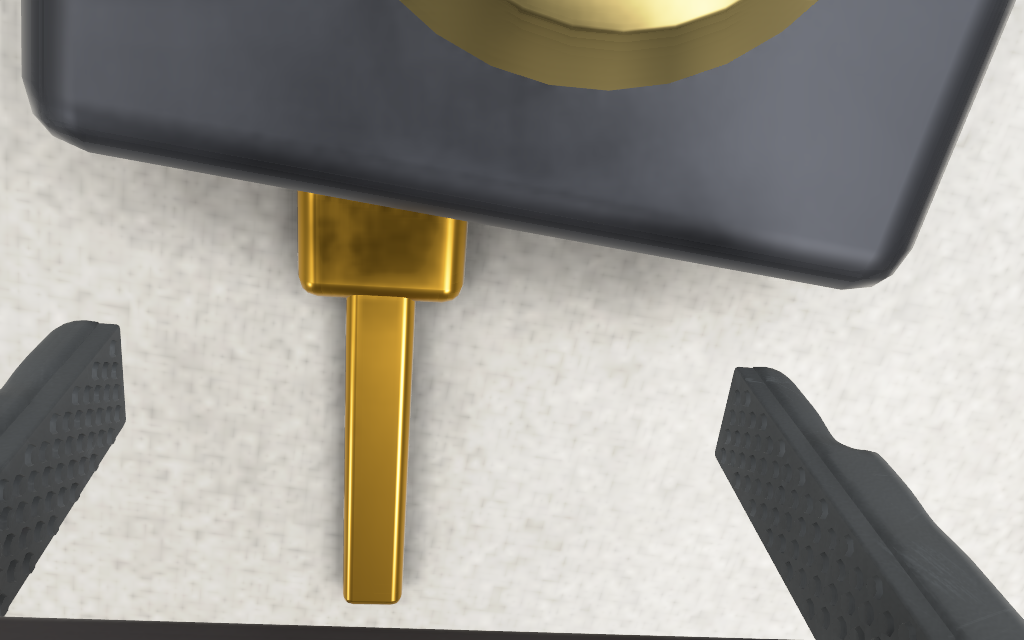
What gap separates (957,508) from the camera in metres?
0.249

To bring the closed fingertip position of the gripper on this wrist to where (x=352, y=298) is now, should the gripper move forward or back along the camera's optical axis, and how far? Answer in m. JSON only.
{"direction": "forward", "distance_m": 0.037}

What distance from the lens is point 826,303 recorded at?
0.719 feet

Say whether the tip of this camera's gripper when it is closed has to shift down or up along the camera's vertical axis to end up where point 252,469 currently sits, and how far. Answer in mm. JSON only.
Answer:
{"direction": "down", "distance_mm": 25}

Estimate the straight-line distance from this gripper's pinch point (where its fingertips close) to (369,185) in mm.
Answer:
41

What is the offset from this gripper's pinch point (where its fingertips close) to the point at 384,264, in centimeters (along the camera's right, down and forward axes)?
(-1.4, -2.6, 3.3)

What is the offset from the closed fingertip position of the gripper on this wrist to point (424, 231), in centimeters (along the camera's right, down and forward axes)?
(-0.5, -3.3, 3.1)

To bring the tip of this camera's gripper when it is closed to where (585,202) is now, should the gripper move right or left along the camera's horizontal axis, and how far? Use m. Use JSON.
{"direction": "right", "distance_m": 0.027}

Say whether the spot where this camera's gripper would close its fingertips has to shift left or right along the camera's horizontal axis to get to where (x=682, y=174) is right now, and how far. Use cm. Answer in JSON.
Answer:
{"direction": "right", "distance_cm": 4.3}

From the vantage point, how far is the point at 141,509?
0.752 ft

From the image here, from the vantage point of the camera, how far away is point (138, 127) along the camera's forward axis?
5.48 inches

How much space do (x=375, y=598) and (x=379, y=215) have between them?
10.8 cm

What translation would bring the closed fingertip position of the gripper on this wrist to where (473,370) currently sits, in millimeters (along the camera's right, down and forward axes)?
(4, -1, 57)

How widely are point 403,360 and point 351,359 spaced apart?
0.040ft

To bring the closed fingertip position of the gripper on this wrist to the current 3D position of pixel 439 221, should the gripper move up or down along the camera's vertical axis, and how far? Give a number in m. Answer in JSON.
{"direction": "up", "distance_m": 0.035}

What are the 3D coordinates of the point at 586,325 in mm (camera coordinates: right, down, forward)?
(18, 1, 217)

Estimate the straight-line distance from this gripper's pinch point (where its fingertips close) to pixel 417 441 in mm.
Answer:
67

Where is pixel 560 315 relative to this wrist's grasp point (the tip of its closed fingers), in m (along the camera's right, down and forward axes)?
(0.026, -0.015, 0.052)

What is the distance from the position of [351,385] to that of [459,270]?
39 millimetres

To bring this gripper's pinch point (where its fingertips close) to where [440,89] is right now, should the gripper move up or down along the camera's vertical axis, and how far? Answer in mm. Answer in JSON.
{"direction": "up", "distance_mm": 50}
